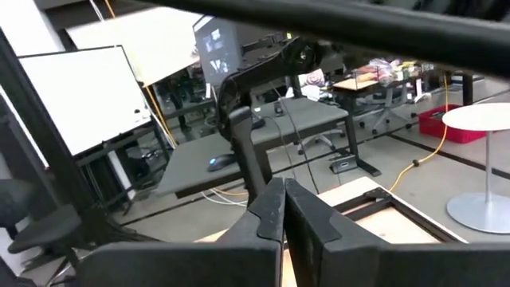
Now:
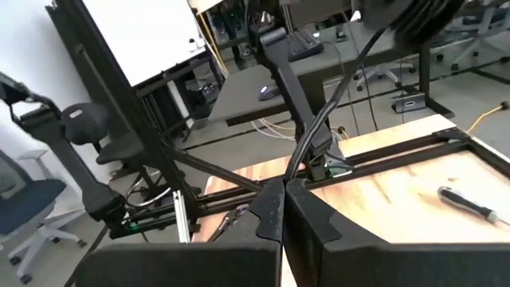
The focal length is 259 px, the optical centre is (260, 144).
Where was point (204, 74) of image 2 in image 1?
[148, 142]
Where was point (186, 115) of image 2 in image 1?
[127, 186]
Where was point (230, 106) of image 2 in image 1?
[179, 178]
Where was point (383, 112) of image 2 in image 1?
[322, 173]
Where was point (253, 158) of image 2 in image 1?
[202, 228]
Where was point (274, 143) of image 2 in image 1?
[224, 210]
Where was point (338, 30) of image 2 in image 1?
[276, 107]
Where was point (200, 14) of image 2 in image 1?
[146, 87]
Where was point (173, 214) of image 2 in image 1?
out of view
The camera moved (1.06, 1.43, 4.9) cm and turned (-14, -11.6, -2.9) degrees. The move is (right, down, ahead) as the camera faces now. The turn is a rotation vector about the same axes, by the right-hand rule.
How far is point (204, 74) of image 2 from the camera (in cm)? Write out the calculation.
In image 1: (148, 142)
Lens distortion: small
Corrected for the turn = (148, 142) rotated by (14, 11.6, 2.9) degrees = (205, 75)
Parallax in x = 205 - 204 = 1 px, too small to triangulate
Estimated depth ≈ 346.8 cm
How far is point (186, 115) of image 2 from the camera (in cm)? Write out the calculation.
In image 1: (127, 186)
Lens distortion: small
Corrected for the turn = (127, 186) rotated by (14, 11.6, 2.9) degrees = (188, 116)
Parallax in x = 188 - 186 = 2 px, too small to triangulate
Estimated depth ≈ 323.1 cm
